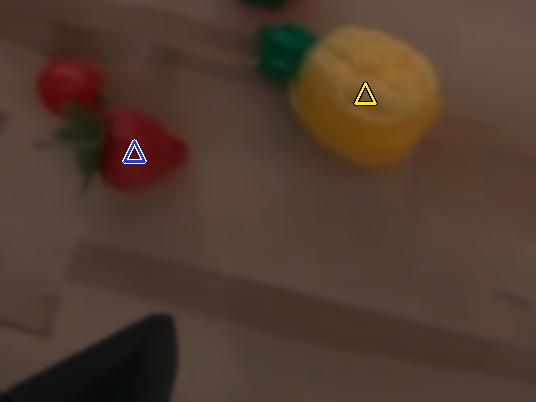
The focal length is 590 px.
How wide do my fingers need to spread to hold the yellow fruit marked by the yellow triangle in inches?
About 2.0 in

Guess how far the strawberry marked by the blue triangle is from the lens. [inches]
About 8.8 in

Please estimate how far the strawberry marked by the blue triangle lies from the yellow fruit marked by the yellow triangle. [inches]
About 3.5 in

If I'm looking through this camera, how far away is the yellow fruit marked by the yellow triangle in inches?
About 8.2 in

